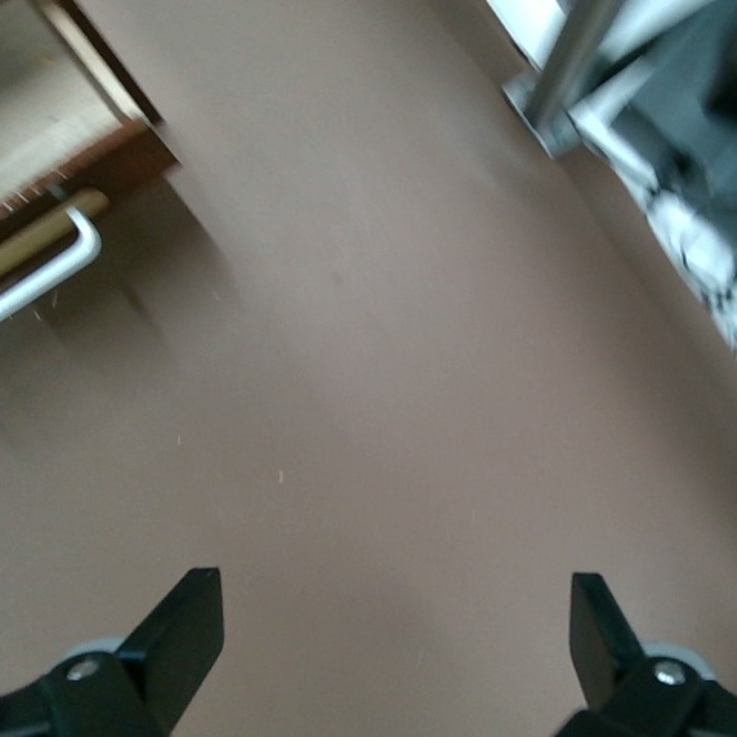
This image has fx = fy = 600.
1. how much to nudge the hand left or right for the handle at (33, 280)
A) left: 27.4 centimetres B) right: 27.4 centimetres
A) left: 27.4 centimetres
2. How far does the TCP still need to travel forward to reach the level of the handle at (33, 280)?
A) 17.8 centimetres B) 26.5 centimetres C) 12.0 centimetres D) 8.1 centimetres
B) 26.5 centimetres
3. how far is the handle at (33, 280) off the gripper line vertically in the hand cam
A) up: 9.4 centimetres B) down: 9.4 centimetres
A) up: 9.4 centimetres
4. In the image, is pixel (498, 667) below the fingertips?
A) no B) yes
B) yes
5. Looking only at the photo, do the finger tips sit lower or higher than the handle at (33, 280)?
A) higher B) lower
B) lower
